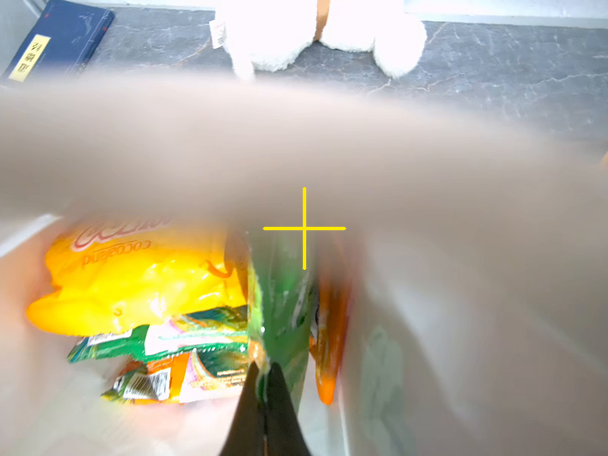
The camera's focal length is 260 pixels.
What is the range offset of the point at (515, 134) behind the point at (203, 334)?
0.180 m
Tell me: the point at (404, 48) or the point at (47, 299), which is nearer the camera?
the point at (47, 299)
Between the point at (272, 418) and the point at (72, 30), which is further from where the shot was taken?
the point at (72, 30)
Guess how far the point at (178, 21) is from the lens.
0.403 m
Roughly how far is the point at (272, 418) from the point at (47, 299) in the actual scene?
0.139 m
